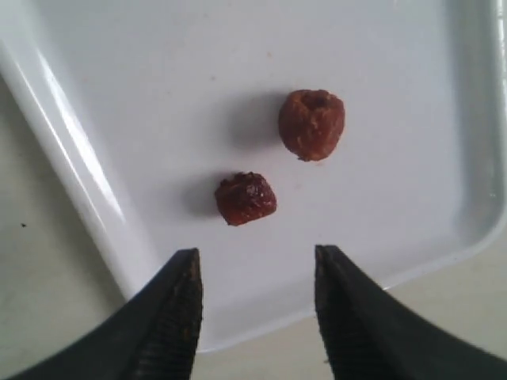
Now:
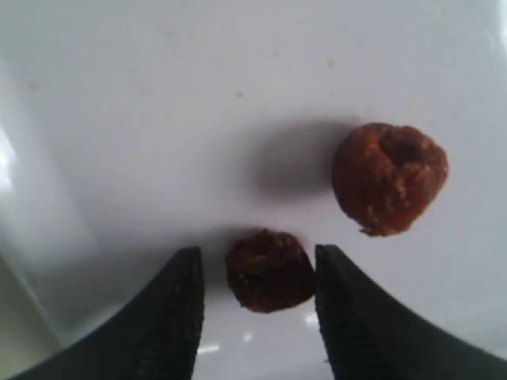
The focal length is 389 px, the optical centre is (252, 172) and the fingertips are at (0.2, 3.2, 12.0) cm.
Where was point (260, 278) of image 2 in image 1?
[237, 199]
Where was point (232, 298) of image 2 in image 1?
[221, 219]
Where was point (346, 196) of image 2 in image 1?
[287, 138]
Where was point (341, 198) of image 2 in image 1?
[285, 140]
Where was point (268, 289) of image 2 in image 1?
[243, 204]
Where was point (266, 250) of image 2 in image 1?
[240, 181]
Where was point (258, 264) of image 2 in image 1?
[235, 188]
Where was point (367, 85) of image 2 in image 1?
[294, 66]
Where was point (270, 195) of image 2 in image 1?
[240, 147]
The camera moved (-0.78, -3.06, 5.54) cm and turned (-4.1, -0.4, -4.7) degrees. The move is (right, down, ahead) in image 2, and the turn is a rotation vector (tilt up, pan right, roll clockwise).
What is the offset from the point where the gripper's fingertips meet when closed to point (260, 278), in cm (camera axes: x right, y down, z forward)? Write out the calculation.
In image 1: (237, 199)
Lens distortion: small
Without the rotation = (237, 199) rotated by (4.1, 0.4, 4.7) degrees = (239, 170)
Parallax in y = 170 - 278 = -108 px
Pixels from centre = 170 - 172 = -2 px
Depth = (focal length · move down - pixels from centre · move ahead) / parallax = (389 · (-3.06) - (-2) · 5.54) / (-108) = (-1190.34 - (-11.08)) / (-108) = -1179.26 / (-108) = 10.9 cm
Right of the camera = (x - centre x) · depth / focal length = (260 - 252) · 10.9 / 389 = 0.2 cm
Down from the camera = (y - centre y) · depth / focal length = (278 - 172) · 10.9 / 389 = 3.0 cm
From the fingertips = (right, down, depth) - fingertips = (0.2, 3.0, 10.9) - (0.2, 3.2, 12.0) = (0.0, -0.2, -1.1) cm
Would the fingertips close on that exact spot? yes
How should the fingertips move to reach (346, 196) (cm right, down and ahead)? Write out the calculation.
In image 1: (287, 138)
Lens distortion: small
Without the rotation = (287, 138) rotated by (4.1, 0.4, 4.7) degrees = (294, 113)
Parallax in y = 113 - 196 = -83 px
Pixels from centre = 113 - 172 = -59 px
Depth = (focal length · move down - pixels from centre · move ahead) / parallax = (389 · (-3.06) - (-59) · 5.54) / (-83) = (-1190.34 - (-326.86)) / (-83) = -863.48 / (-83) = 10.4 cm
Right of the camera = (x - centre x) · depth / focal length = (346 - 252) · 10.4 / 389 = 2.5 cm
Down from the camera = (y - centre y) · depth / focal length = (196 - 172) · 10.4 / 389 = 0.6 cm
From the fingertips = (right, down, depth) - fingertips = (2.5, 0.6, 10.4) - (0.2, 3.2, 12.0) = (2.3, -2.6, -1.6) cm
Would the fingertips close on that exact spot? no
